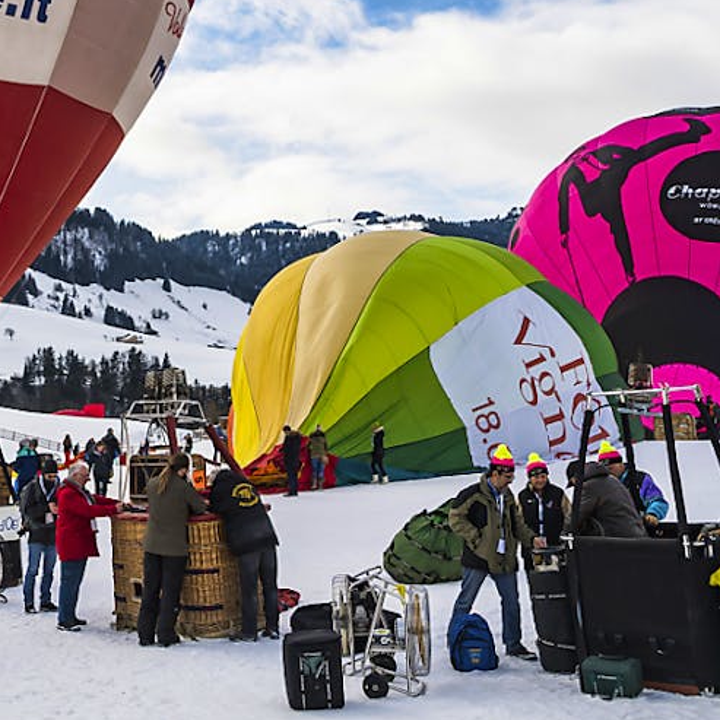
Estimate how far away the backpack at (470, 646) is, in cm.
632.4
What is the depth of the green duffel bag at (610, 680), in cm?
565.2
